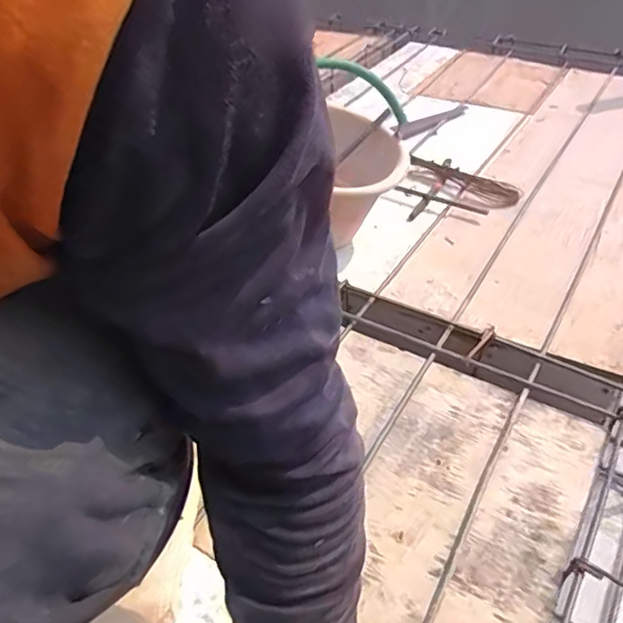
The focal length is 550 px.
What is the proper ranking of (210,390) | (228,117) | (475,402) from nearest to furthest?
(228,117) < (210,390) < (475,402)

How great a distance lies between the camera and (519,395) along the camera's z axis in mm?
689

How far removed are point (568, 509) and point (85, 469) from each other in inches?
21.09

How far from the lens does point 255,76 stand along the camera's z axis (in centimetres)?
14.7

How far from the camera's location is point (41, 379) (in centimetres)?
19.2

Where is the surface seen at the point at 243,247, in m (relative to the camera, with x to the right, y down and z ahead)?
(-0.022, -0.021, 0.181)

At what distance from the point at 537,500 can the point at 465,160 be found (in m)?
0.86

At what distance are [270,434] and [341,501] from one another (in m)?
0.07

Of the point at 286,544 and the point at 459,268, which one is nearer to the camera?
the point at 286,544

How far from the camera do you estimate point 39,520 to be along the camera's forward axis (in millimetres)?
177

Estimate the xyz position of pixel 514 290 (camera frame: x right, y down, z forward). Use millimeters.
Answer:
(307, -31, 837)

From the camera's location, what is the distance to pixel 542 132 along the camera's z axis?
1273 millimetres

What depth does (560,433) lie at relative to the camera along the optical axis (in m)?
0.64

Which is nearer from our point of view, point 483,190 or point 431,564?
point 431,564

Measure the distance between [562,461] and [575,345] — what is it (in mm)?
191

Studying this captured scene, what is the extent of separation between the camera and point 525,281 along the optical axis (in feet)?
2.77

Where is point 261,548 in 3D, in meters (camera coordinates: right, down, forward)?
(-0.027, 0.128, 0.299)

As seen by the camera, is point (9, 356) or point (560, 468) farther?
point (560, 468)

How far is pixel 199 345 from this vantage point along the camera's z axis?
0.20 metres

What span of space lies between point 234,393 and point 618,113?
4.624ft

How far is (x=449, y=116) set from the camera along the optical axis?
4.469 ft

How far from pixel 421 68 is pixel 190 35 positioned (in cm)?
167.1

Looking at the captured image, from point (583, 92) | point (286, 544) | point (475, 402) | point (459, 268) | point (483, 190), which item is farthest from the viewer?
point (583, 92)
